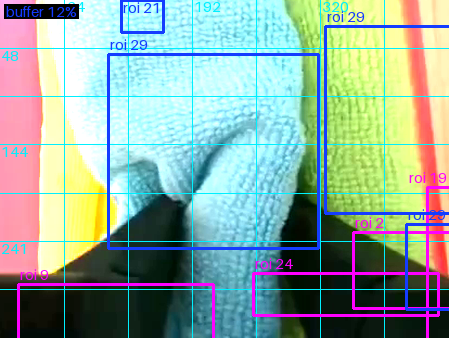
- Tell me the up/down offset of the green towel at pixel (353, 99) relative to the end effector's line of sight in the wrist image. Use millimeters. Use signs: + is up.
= 36
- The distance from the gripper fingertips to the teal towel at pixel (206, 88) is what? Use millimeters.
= 41
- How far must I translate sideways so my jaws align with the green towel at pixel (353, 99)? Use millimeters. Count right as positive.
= 30
